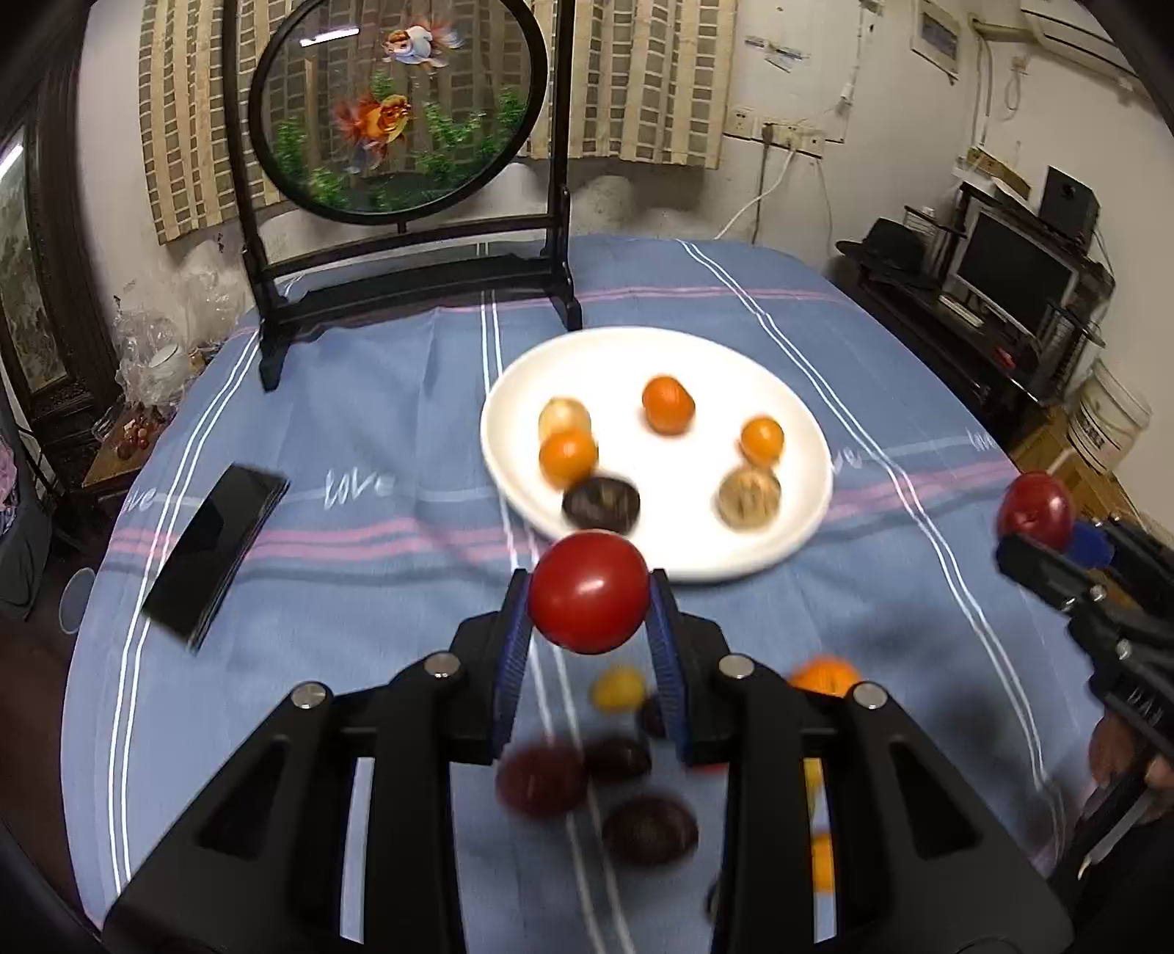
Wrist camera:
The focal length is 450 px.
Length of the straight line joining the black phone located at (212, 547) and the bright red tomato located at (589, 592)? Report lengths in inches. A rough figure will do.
12

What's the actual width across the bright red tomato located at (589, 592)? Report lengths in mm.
30

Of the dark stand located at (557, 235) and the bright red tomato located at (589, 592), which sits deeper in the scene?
dark stand

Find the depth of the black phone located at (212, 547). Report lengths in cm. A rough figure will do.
24

